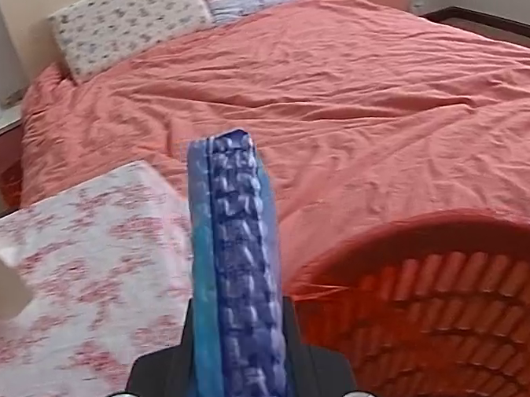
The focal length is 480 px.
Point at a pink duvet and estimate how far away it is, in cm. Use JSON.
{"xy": [377, 116], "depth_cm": 107.3}
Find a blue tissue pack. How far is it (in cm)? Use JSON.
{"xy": [237, 318], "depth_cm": 9.6}
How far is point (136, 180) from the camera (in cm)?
52.7
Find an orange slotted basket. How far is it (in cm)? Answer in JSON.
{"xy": [473, 318], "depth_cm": 38.6}
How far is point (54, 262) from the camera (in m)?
0.436
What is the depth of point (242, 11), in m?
2.082
